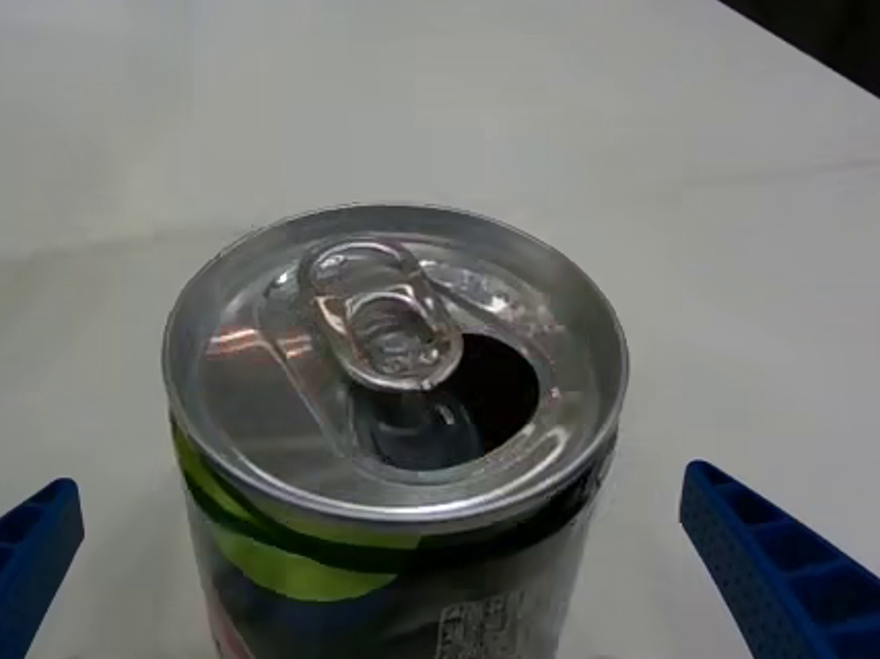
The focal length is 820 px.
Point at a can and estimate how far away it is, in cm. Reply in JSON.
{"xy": [398, 526], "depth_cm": 7.6}
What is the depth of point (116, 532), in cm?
18.7
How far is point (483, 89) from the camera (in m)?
0.385
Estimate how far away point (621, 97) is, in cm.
38.0
